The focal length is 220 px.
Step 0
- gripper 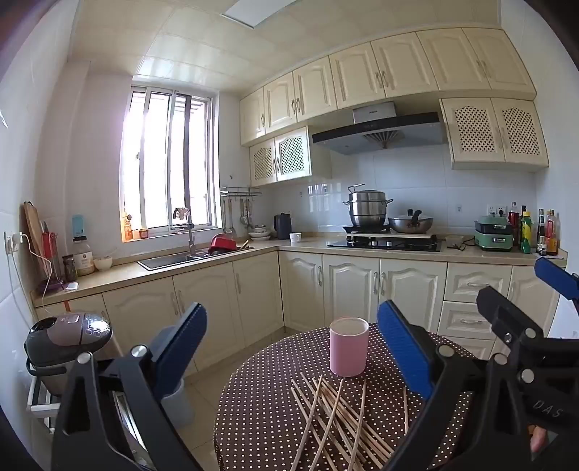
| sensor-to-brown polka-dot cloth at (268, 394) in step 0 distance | 36cm |
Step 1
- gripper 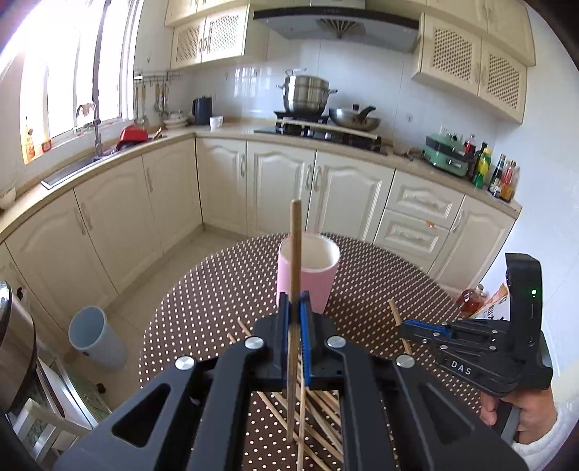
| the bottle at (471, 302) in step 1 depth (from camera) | 96cm |
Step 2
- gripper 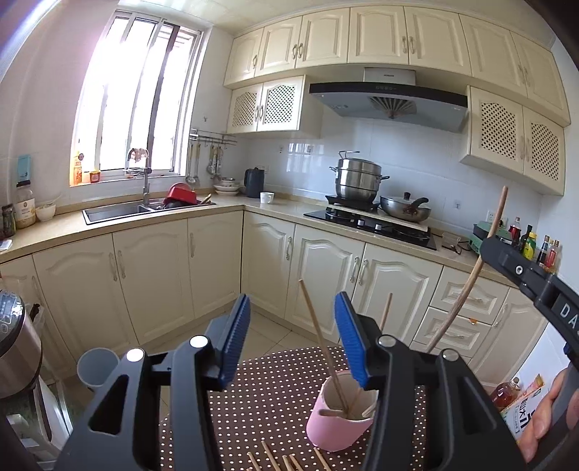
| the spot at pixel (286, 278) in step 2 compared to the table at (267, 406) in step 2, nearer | the table at (267, 406) in step 2 |
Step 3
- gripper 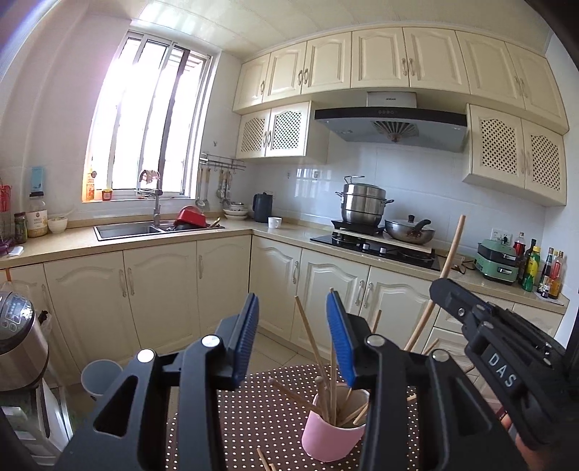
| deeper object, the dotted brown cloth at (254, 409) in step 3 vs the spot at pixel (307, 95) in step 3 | the spot at pixel (307, 95) in step 3 |
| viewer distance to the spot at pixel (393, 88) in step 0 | 108cm |
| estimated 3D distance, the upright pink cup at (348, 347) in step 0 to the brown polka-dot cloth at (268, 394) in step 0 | 18cm |
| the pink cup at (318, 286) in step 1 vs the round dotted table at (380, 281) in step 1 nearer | the pink cup |
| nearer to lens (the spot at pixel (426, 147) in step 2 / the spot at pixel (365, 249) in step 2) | the spot at pixel (365, 249) in step 2 |
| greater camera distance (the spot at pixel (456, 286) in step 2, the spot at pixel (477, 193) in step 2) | the spot at pixel (477, 193) in step 2 |
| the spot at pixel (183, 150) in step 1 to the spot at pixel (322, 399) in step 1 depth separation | 97cm |
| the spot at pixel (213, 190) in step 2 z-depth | 181cm |
